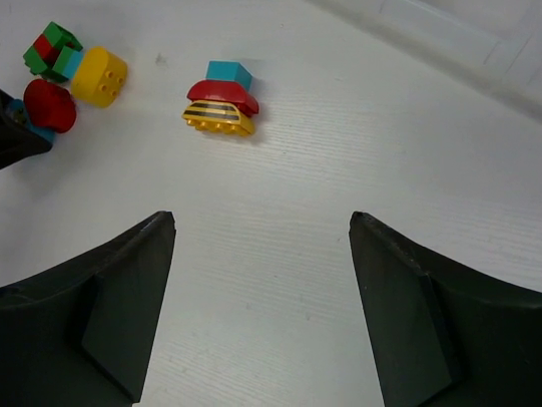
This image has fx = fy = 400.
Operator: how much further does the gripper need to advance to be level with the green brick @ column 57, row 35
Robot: Looks like 33.2 cm.
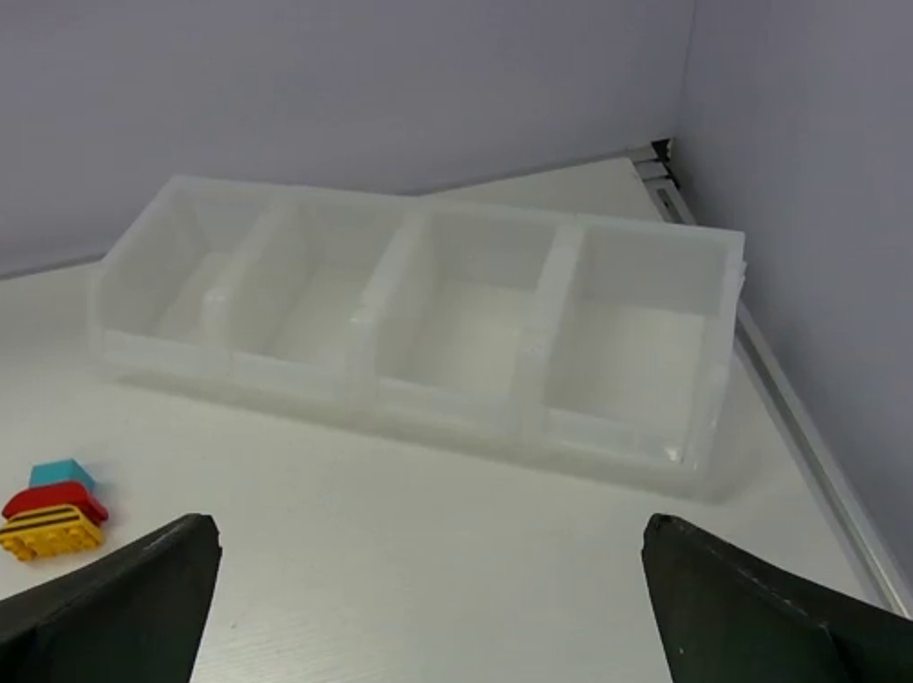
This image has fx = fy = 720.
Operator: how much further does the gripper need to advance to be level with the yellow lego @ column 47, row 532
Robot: Looks like 18.0 cm.
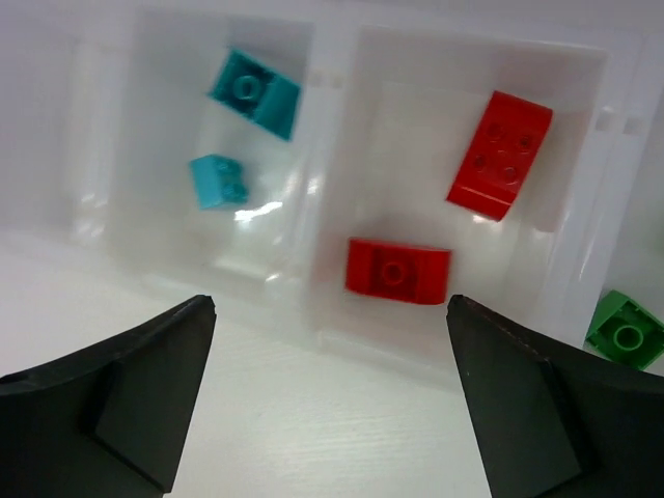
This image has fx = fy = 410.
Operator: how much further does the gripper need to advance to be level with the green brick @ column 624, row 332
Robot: Looks like 2.0 cm.
